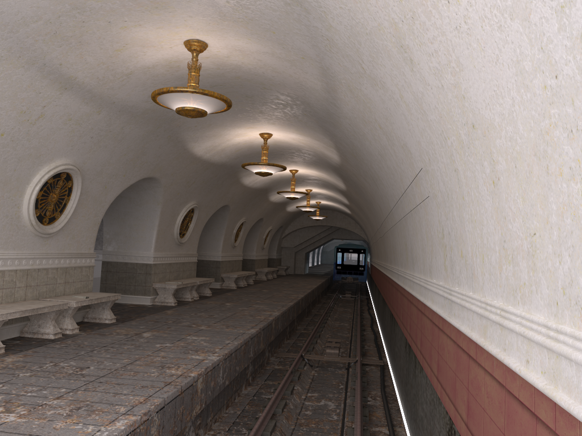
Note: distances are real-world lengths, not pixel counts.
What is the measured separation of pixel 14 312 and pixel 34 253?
1.49m

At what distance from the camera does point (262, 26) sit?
17.8 ft

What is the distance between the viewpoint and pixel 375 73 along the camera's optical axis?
4248mm

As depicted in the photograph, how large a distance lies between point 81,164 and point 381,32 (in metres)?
6.15

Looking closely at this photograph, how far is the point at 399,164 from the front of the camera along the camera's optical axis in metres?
5.62

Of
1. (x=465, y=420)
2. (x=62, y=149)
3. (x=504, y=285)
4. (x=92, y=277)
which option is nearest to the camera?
(x=504, y=285)

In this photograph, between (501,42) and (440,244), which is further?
(440,244)

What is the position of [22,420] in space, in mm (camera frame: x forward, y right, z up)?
(3956, -2108, -1595)

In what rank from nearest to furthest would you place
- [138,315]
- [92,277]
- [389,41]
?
[389,41], [92,277], [138,315]

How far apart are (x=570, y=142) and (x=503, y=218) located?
834mm

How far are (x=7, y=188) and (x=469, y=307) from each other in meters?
6.26

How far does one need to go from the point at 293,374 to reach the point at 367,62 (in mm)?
6943

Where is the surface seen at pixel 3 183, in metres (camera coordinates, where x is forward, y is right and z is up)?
(6.70, -3.83, 0.46)

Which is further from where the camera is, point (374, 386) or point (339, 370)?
point (339, 370)

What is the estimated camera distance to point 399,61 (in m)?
3.45

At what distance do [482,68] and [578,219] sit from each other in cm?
88

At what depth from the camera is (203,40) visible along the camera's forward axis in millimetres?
6287

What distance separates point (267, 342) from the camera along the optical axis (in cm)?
1008

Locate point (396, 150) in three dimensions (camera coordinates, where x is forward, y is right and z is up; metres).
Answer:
(5.29, 1.11, 0.71)

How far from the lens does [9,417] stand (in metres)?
4.02

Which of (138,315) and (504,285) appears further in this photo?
(138,315)

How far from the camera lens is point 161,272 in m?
12.6

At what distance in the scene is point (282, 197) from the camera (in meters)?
21.6
